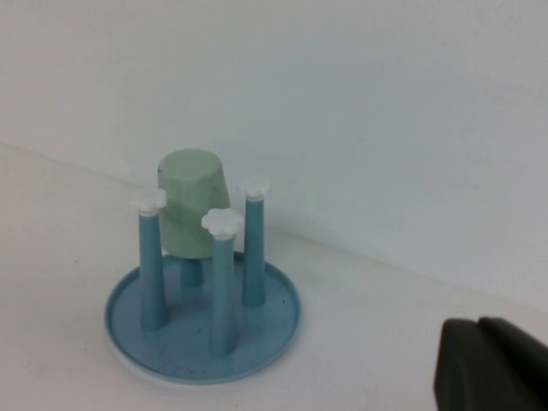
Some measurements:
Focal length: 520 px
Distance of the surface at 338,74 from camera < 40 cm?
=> No.
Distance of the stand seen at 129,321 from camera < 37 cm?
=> No.
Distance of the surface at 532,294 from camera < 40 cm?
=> No.
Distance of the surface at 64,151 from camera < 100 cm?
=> Yes.
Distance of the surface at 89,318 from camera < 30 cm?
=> No.
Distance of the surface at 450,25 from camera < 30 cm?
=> No.
